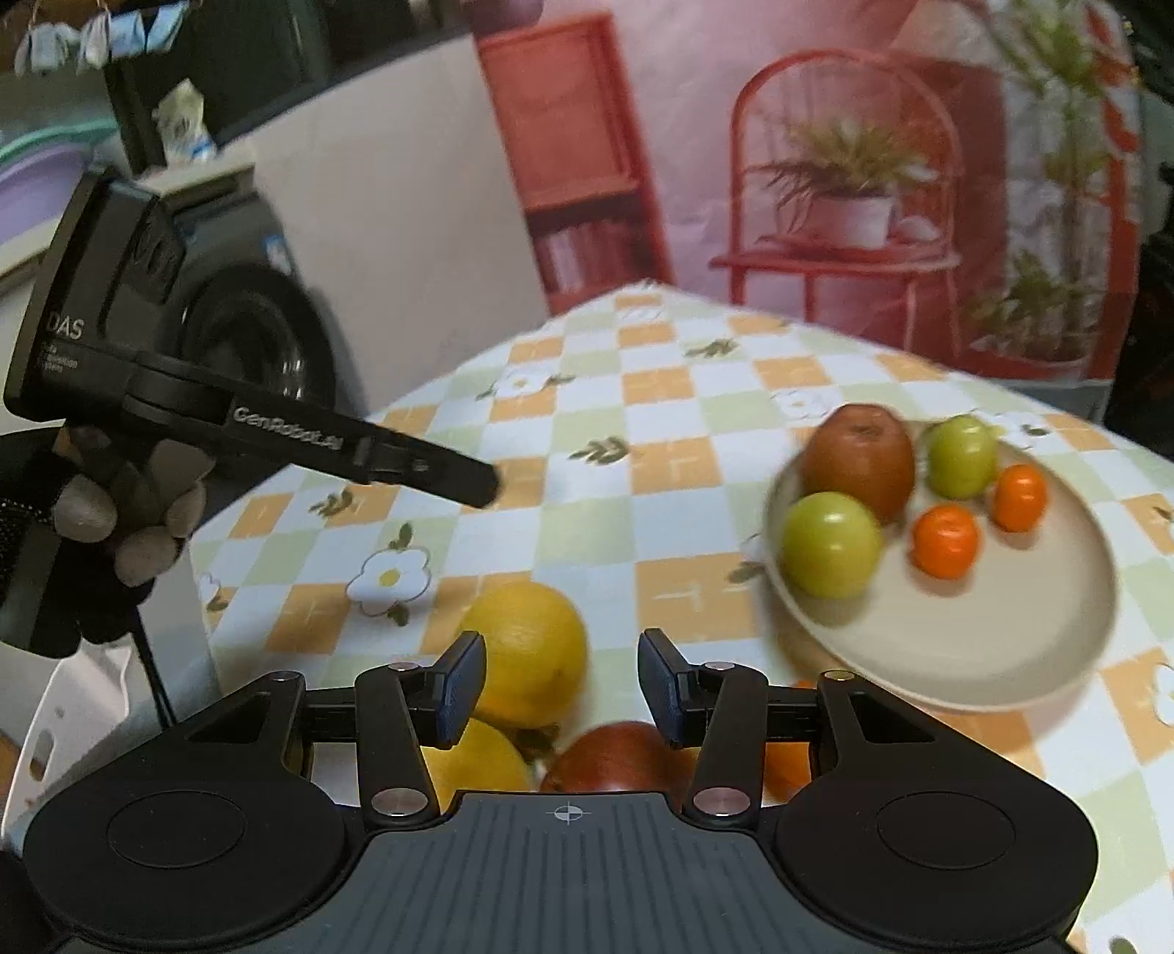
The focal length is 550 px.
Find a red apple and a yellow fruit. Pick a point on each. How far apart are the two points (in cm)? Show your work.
Red apple: at (858, 455), depth ≈ 22.8 cm
Yellow fruit: at (536, 637), depth ≈ 19.5 cm
Gap in the image plane ≈ 16.4 cm
Depth gap = 22.8 − 19.5 = 3.3 cm
Total distance = √(gap in the image plane² + depth gap²) = √(16.4² + 3.3²) = 16.7 cm
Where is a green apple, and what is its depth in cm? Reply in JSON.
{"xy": [833, 541], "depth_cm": 20.7}
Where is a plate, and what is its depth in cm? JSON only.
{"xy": [1017, 634], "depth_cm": 18.0}
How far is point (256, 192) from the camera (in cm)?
100.1
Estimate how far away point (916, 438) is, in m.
0.276
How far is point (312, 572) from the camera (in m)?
0.336
